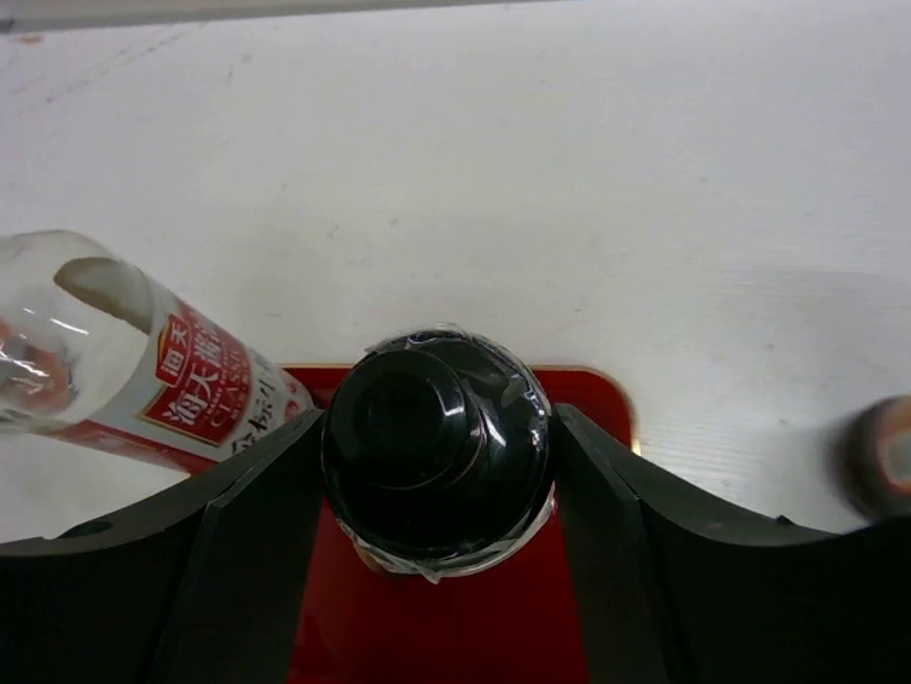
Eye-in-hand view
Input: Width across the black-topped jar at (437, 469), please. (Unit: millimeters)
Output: 51
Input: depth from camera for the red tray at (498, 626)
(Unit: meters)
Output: 0.267
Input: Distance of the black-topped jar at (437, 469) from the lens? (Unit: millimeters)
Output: 114
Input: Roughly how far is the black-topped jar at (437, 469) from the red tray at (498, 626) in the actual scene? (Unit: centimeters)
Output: 19.0
